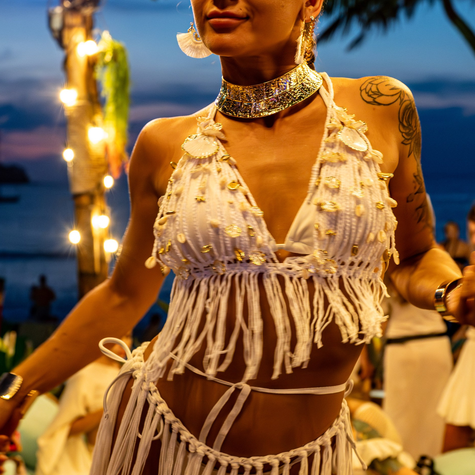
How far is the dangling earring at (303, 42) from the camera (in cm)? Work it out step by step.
Edge pixels: (311, 19), (308, 62)
Actual size ≈ 5.5 cm
Apparent size = √((311 − 308)² + (62 − 19)²) = 43 px
Focal length ≈ 1030 px
Depth = focal length × actual size ÷ apparent size = 1030 × 5.5 ÷ 43 = 131.7 cm
